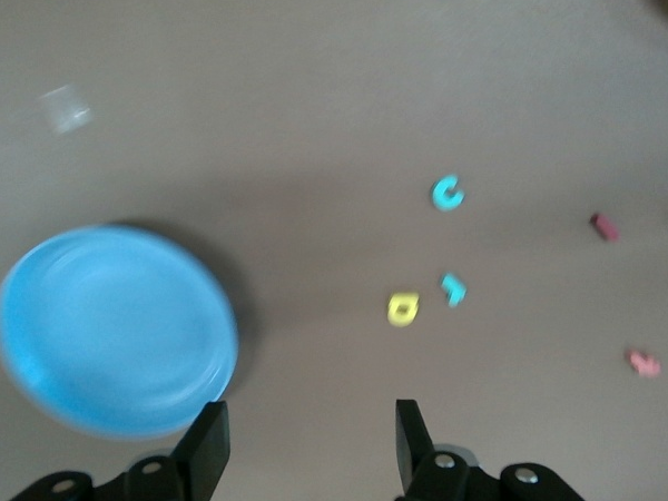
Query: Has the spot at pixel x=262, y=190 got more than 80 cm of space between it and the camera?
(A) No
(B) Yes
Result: (A) No
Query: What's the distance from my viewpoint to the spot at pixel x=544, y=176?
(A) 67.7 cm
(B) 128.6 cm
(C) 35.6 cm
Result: (C) 35.6 cm
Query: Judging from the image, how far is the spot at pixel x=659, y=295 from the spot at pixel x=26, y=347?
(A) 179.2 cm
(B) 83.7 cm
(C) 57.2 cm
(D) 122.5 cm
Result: (C) 57.2 cm
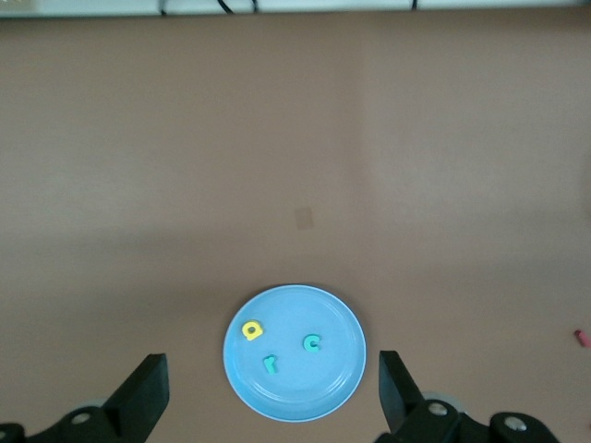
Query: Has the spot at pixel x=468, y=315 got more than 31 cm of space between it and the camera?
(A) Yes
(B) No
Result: (A) Yes
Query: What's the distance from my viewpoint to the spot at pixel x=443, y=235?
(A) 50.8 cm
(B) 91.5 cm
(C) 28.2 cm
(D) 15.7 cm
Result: (A) 50.8 cm
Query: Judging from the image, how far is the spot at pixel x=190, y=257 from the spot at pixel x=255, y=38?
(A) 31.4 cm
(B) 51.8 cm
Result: (A) 31.4 cm
